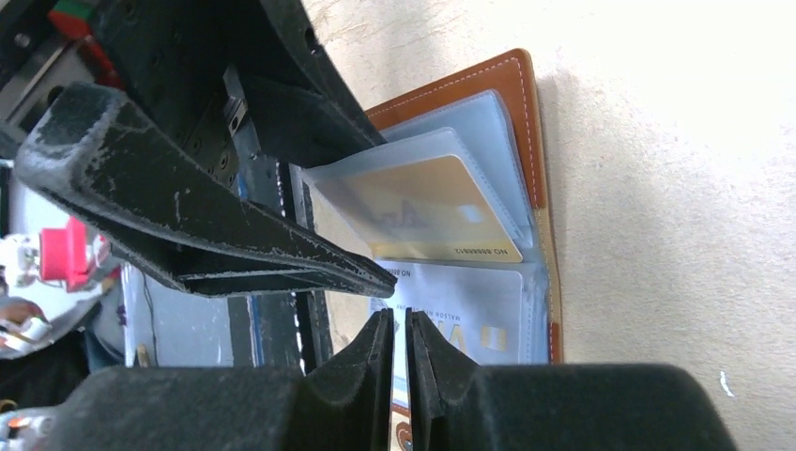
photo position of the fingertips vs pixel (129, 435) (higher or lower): higher
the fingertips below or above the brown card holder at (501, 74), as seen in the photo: below
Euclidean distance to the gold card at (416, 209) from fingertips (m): 0.048
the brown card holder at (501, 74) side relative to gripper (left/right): right
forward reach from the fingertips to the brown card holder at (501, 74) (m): 0.064
